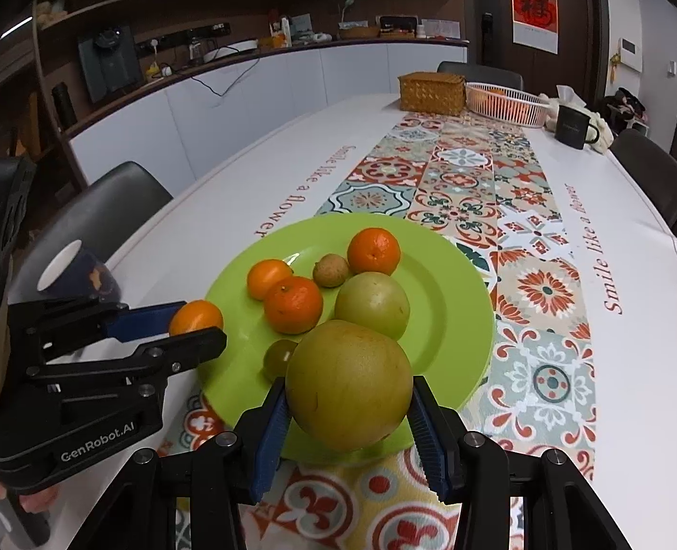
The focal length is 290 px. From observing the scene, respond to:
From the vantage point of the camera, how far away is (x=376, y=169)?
40.0 cm

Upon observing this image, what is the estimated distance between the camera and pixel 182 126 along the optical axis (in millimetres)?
866

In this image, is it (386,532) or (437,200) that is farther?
(437,200)

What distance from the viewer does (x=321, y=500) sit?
127mm

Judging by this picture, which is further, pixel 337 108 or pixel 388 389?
pixel 337 108

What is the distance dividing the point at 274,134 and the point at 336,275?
1.781ft

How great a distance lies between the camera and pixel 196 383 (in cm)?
19.2

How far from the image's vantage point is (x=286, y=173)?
0.43 metres

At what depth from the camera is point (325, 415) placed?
8.1 cm

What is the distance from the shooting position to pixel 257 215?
349 mm

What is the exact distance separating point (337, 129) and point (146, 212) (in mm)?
413

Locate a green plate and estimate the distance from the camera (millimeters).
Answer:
(460, 281), 207 millimeters

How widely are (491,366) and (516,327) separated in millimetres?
43

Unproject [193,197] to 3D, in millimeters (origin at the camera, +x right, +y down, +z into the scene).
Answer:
(-240, -132, 433)

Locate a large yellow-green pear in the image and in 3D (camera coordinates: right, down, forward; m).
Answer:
(348, 385), at (0.003, 0.032, 0.081)

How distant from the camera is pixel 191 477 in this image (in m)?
0.05

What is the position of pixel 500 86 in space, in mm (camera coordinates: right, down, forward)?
(496, -613, 684)

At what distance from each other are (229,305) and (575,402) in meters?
0.27

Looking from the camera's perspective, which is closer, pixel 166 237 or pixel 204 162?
pixel 166 237
